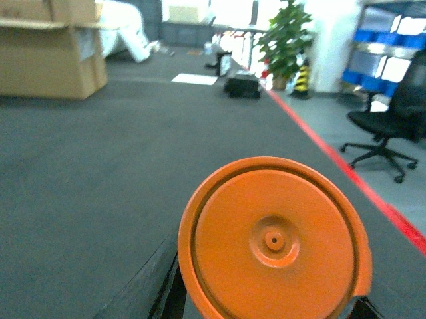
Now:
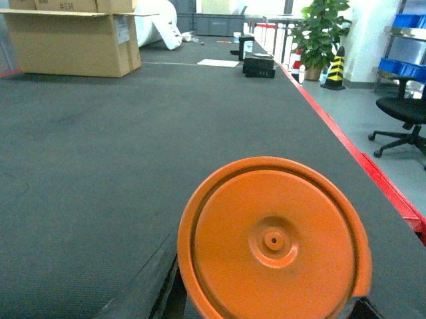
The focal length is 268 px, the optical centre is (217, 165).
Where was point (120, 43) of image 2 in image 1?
[83, 59]
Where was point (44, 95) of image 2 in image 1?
out of view
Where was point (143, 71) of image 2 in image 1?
[111, 90]
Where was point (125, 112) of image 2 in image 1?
[95, 151]
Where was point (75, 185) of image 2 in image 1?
[29, 293]
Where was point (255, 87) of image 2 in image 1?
[243, 111]
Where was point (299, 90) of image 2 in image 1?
[290, 113]
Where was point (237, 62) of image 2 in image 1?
[215, 79]
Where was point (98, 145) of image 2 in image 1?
[63, 210]
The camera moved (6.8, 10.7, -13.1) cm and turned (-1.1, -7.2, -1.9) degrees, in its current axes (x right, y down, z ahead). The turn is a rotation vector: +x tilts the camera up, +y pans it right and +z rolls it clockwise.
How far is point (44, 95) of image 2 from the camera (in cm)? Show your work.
Match in image 1: out of view, so can't triangulate
Depth by eye ≈ 93.1 cm
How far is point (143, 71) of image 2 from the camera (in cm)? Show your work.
Match in image 1: (111, 90)
Lens distortion: small
Corrected for the turn = (111, 90) rotated by (1.1, 7.2, 1.9) degrees = (150, 85)
Shift in y = 85 − 71 = 14 px
Pixels from centre = 85 − 165 = -80 px
Depth = (focal length × move down − pixels from centre × move ahead) / shift = (268 × 10.7 − (-80) × (-13.1)) / 14 = (2867.6 − 1048) / 14 = 1819.6 / 14 = 130.0 cm
